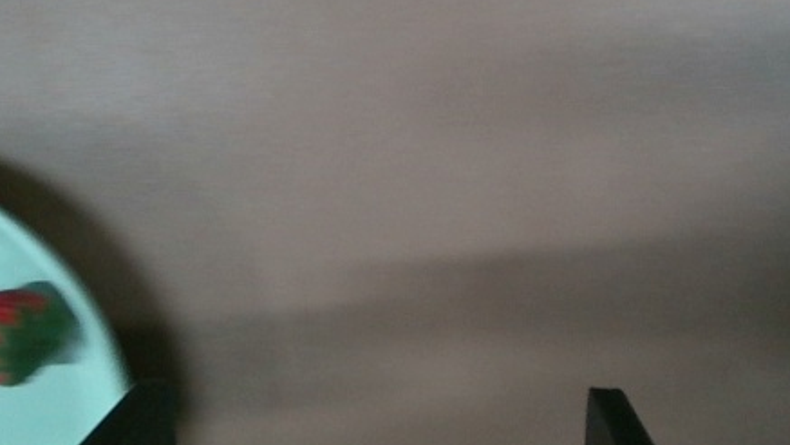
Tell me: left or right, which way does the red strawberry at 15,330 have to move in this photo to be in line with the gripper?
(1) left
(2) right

(2) right

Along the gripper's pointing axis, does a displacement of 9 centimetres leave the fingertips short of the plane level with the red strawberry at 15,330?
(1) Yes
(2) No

(2) No

